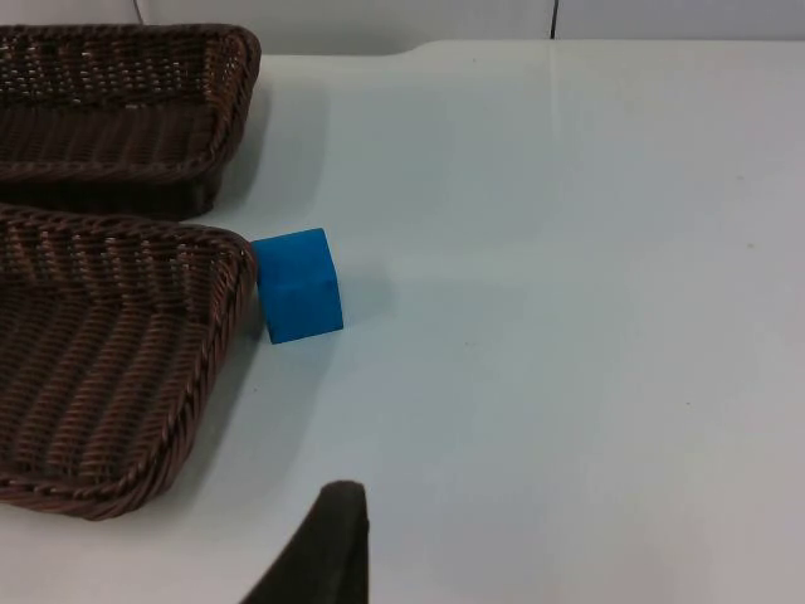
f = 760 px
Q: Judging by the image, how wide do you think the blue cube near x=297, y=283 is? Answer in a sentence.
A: The blue cube near x=297, y=283 is approximately 4.7 centimetres in width.
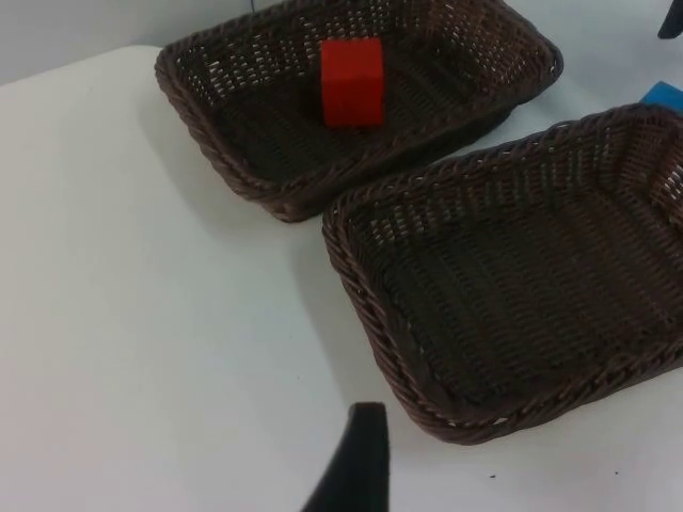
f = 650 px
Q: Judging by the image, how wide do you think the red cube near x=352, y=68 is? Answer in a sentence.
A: The red cube near x=352, y=68 is approximately 4.8 centimetres in width.
